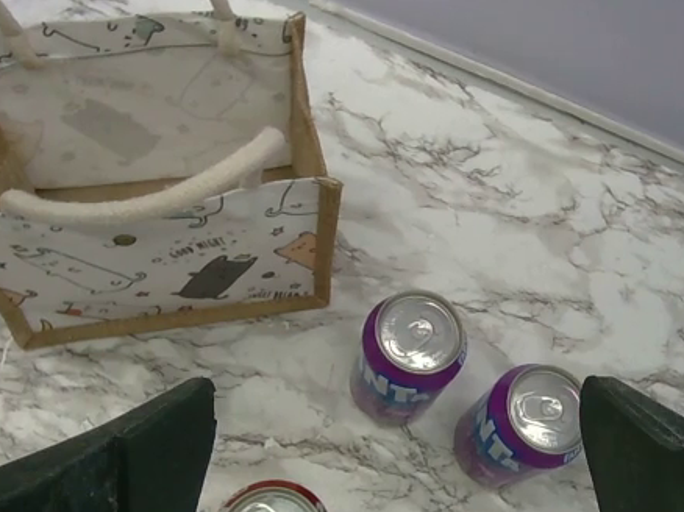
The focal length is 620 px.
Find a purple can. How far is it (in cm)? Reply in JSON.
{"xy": [411, 356], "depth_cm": 36.1}
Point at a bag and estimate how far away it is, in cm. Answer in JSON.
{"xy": [81, 184], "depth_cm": 47.6}
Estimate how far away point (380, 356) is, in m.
0.36
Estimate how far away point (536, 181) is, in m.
0.58
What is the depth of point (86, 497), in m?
0.09
